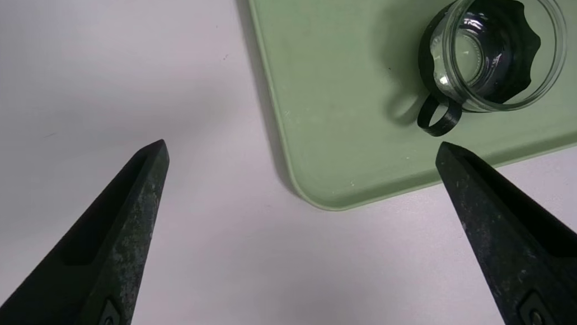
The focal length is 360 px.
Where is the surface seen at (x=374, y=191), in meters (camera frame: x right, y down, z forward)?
(0.062, 0.021, 0.264)

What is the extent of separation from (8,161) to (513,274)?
0.272 metres

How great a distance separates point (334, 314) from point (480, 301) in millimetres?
120

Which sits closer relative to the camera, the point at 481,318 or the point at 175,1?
the point at 175,1

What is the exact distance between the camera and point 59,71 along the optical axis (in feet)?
0.734

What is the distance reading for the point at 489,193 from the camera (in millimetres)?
96

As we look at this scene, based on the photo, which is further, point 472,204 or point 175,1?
point 175,1

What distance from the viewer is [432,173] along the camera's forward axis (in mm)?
270

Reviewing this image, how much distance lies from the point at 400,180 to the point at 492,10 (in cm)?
12.6

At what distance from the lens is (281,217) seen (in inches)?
10.11

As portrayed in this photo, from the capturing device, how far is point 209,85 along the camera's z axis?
0.240 meters

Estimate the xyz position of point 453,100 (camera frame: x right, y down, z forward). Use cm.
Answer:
(10.4, -3.9, 23.1)

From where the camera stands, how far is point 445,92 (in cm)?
23.3

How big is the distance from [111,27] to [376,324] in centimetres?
28.2

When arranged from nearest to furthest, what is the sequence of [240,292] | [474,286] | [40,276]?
[40,276] → [240,292] → [474,286]

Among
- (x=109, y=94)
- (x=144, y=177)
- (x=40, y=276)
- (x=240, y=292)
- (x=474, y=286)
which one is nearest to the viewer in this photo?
(x=40, y=276)

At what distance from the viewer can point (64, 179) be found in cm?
23.0

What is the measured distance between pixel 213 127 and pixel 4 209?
14.6 cm

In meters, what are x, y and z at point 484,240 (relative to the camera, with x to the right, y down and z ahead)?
(0.053, 0.021, 0.098)

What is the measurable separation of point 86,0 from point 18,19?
0.043 metres

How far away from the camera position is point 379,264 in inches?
10.74

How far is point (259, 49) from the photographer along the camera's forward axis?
0.789 feet

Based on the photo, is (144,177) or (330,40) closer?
(144,177)
